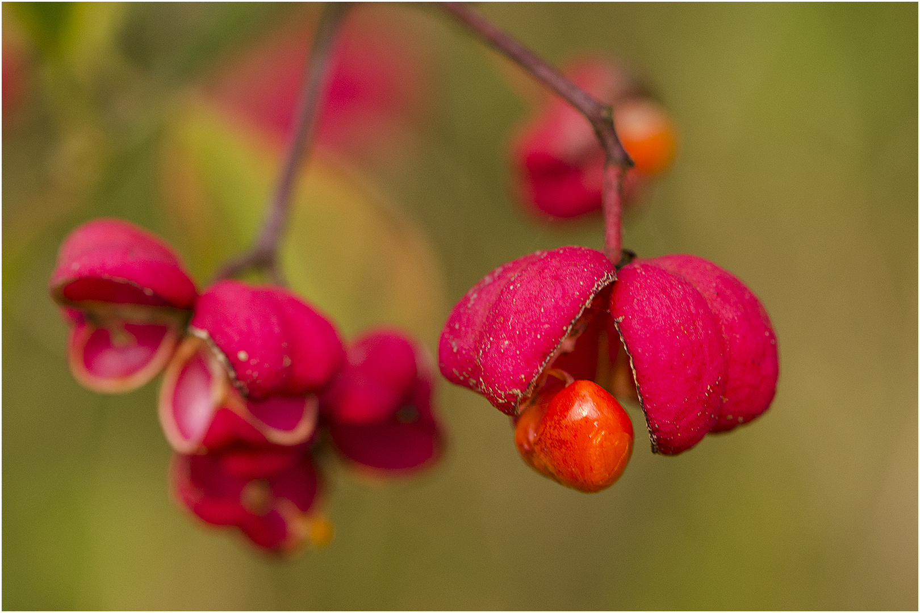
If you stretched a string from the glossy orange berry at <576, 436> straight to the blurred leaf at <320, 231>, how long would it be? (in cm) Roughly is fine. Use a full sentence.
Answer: The straight-line distance between the glossy orange berry at <576, 436> and the blurred leaf at <320, 231> is 4 centimetres.
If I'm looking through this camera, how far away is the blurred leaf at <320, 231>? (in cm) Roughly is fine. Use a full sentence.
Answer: The range from the camera to the blurred leaf at <320, 231> is 9 centimetres.
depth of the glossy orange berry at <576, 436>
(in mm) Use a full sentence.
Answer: The depth of the glossy orange berry at <576, 436> is 51 millimetres.
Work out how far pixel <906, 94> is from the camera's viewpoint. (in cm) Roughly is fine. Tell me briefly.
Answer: The z-distance from the camera to pixel <906, 94> is 12 centimetres.
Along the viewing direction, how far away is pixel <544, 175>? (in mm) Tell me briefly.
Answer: Pixel <544, 175> is at a depth of 83 millimetres.
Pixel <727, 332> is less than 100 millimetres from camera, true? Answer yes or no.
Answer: yes
